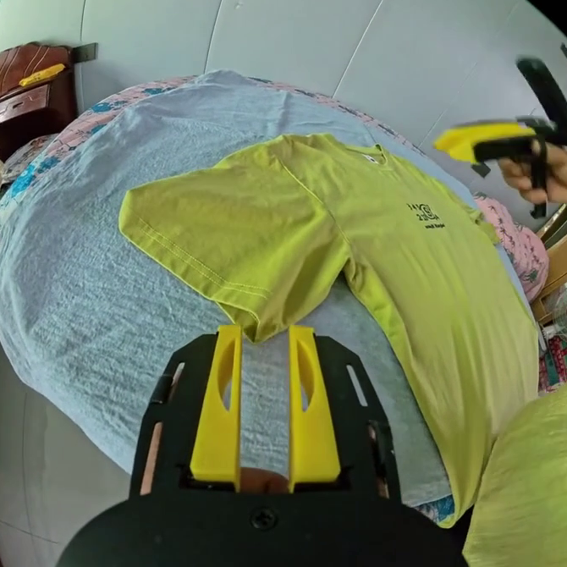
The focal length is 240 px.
Give me the depth of the spot at 435,285.
Answer:
Looking through the camera, the spot at 435,285 is about 32.3 cm away.
Give me the depth of the spot at 233,315.
Answer:
Looking through the camera, the spot at 233,315 is about 18.9 cm away.
Give me the depth of the spot at 445,267.
Answer:
Looking through the camera, the spot at 445,267 is about 36.6 cm away.
Give me the depth of the spot at 328,449.
Answer:
Looking through the camera, the spot at 328,449 is about 5.9 cm away.
Give me the depth of the spot at 305,250.
Answer:
Looking through the camera, the spot at 305,250 is about 23.9 cm away.
Give me the depth of the spot at 251,178.
Answer:
Looking through the camera, the spot at 251,178 is about 29.9 cm away.
Measure how far the spot at 435,285 and the spot at 445,267 are from each other.
Answer:
The actual distance between the spot at 435,285 and the spot at 445,267 is close to 7.5 cm.
How far from the camera would you say the spot at 393,162 is?
Answer:
The spot at 393,162 has a depth from the camera of 57.3 cm.
